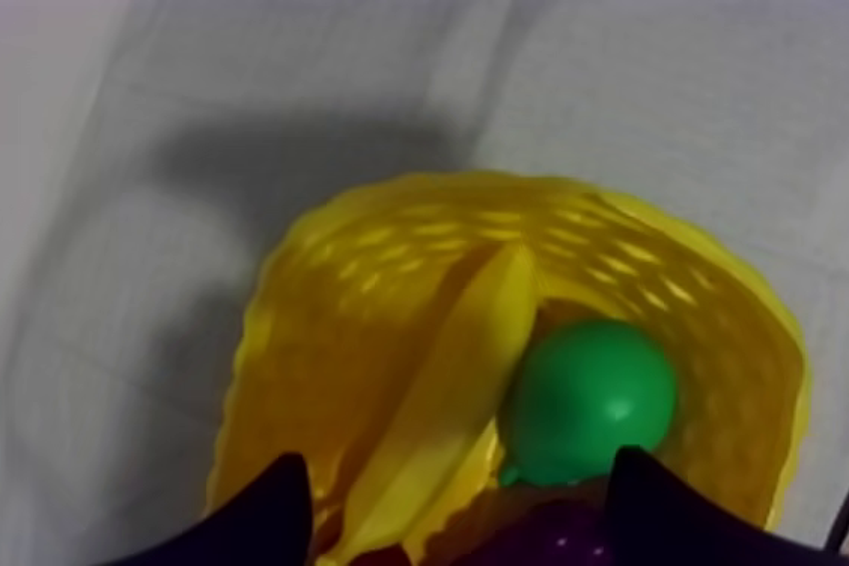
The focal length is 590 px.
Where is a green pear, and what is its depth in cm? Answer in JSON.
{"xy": [590, 399], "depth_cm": 22.3}
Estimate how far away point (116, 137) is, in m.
0.321
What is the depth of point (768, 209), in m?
0.295
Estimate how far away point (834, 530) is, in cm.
27.0
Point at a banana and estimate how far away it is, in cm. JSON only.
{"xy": [447, 392], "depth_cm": 23.8}
